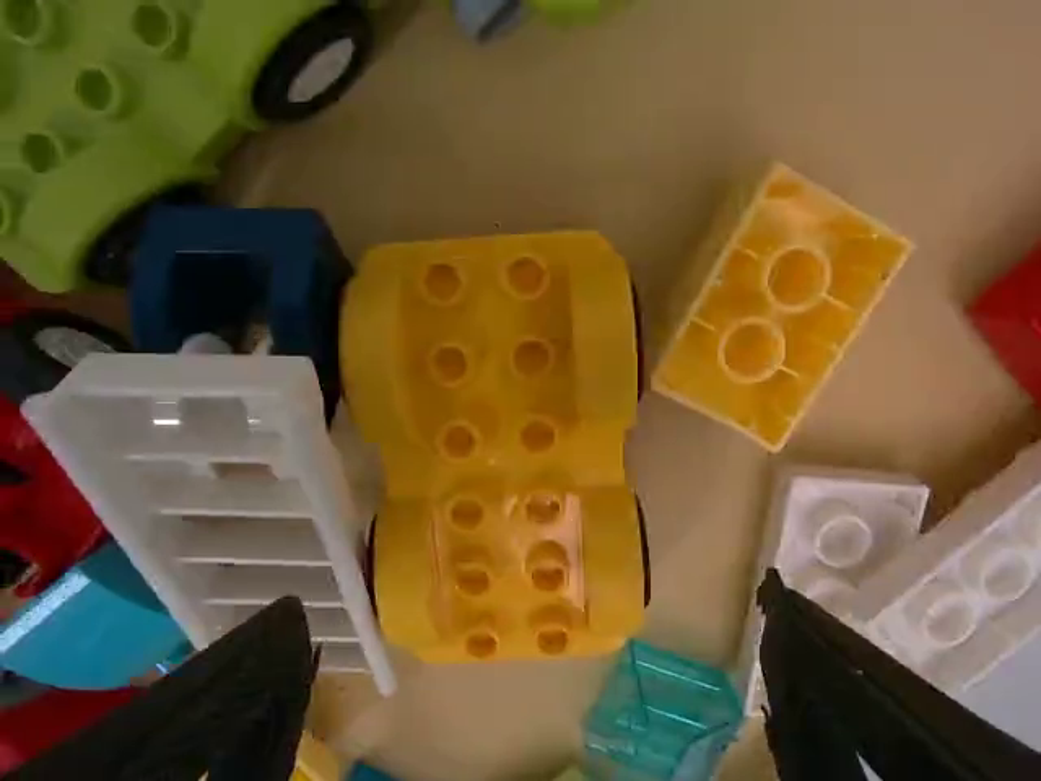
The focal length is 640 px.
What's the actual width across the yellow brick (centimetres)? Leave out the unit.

3.2

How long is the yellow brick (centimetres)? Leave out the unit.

4.7

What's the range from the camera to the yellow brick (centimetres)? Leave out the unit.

12.5

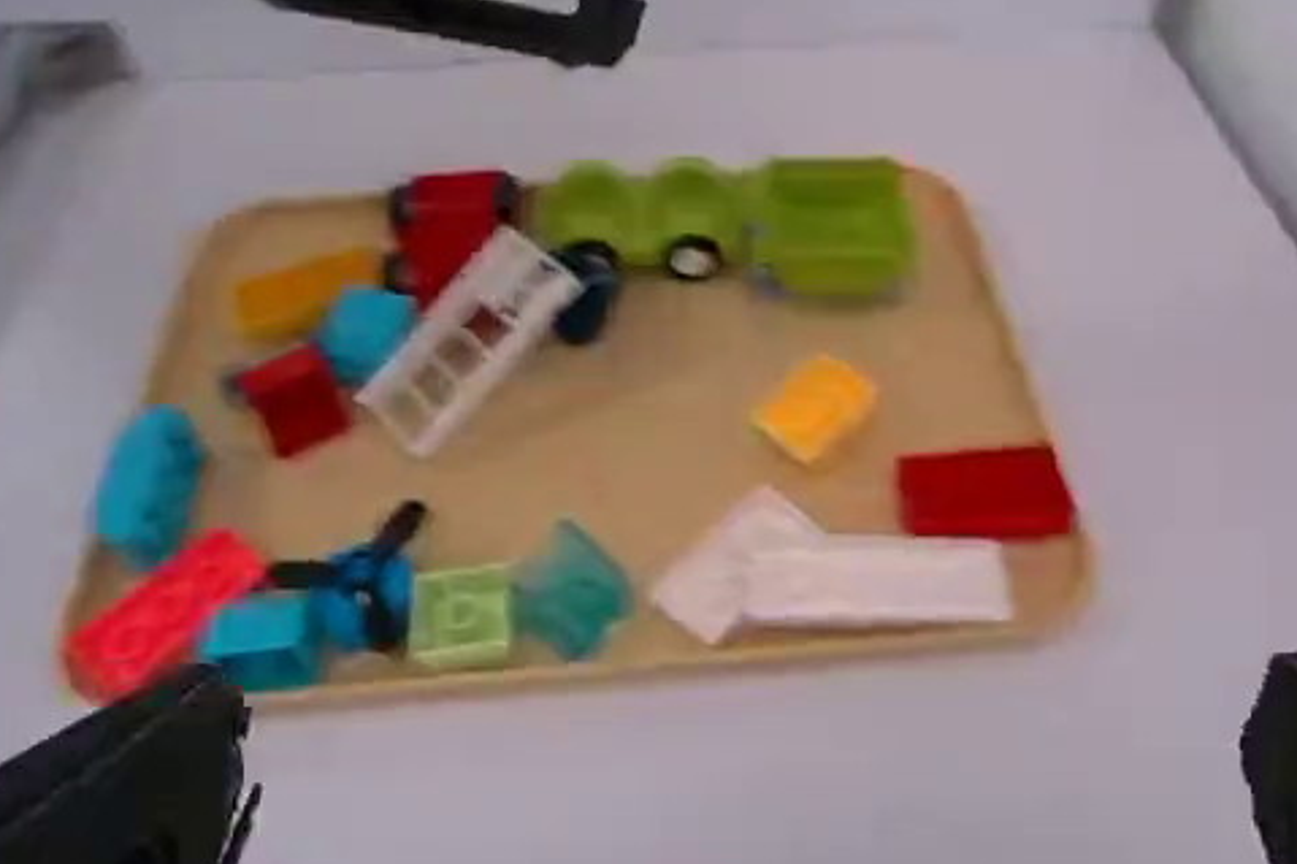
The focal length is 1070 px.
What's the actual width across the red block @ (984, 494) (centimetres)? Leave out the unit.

3.6

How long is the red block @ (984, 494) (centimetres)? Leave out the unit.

6.7

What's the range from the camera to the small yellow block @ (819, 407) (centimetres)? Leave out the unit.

43.9

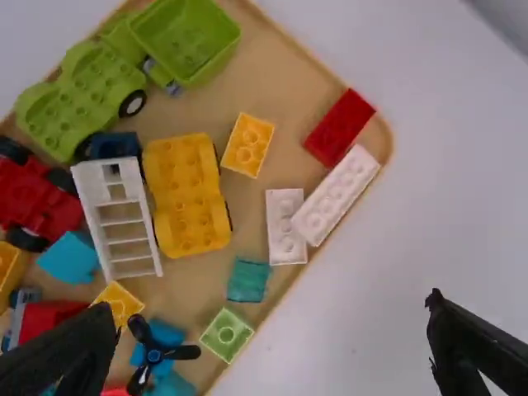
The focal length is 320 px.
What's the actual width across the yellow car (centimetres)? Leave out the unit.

5.3

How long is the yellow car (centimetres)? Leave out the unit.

9.7

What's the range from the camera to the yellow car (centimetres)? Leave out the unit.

25.7

